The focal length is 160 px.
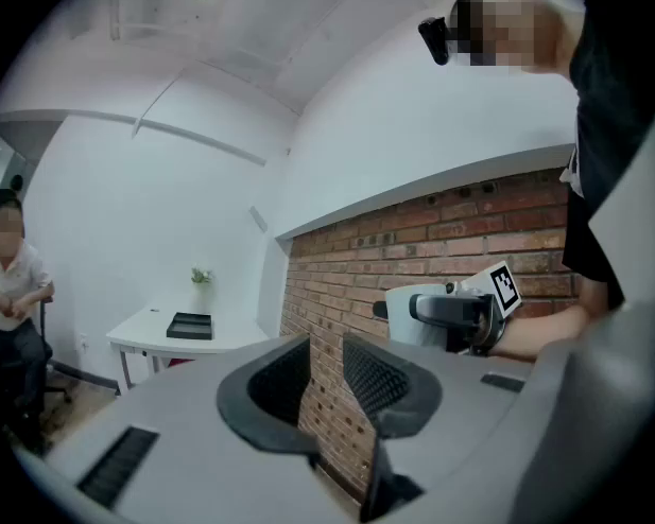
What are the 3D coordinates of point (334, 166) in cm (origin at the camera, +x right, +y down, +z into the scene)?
(3.8, -48.5, 73.4)

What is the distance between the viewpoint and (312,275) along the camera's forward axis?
98.1 cm

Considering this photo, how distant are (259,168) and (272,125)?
53.9 cm

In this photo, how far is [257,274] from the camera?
1218mm

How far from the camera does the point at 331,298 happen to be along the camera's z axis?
810 millimetres

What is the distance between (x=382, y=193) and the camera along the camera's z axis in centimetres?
49.1

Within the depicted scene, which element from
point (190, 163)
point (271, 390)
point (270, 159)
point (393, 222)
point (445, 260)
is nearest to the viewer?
point (271, 390)

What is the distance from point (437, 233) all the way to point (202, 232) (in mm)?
1432

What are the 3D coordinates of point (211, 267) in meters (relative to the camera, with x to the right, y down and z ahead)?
(-0.878, 0.047, 1.063)

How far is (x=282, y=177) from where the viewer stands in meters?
1.296

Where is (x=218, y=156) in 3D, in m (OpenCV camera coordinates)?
(-0.943, -0.910, 1.067)

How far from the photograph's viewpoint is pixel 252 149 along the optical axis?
119.8cm

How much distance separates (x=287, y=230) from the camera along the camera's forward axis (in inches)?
40.86

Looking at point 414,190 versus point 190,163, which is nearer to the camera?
point 414,190

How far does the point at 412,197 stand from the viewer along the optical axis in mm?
496

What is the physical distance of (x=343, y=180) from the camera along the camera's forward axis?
65.8 cm

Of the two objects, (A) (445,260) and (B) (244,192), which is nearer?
(A) (445,260)

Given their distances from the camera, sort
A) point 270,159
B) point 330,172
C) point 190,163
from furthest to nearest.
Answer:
point 270,159
point 190,163
point 330,172

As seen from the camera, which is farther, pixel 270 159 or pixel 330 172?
pixel 270 159

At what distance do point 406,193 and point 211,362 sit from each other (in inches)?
23.14

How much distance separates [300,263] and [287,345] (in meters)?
1.050

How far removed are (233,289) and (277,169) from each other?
109.2 centimetres

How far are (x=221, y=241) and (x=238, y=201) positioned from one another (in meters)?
0.373
